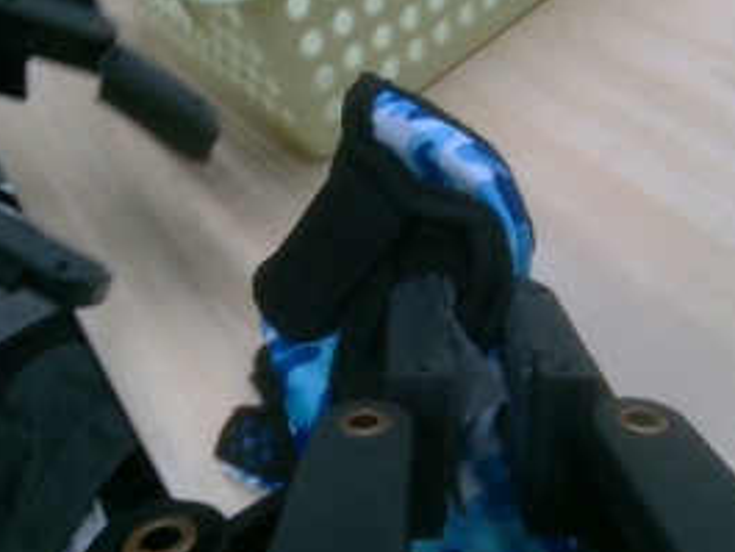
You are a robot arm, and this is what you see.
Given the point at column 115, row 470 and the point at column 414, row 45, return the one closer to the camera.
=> Looks like the point at column 414, row 45.
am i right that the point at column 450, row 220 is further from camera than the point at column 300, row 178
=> no
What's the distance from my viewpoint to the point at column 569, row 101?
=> 248 millimetres, roughly.
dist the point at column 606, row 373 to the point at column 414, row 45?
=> Somewhere around 155 millimetres.
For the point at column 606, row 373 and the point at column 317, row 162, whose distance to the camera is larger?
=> I'd go with the point at column 317, row 162.
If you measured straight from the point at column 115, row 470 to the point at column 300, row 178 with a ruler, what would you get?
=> Best guess: 177 millimetres.
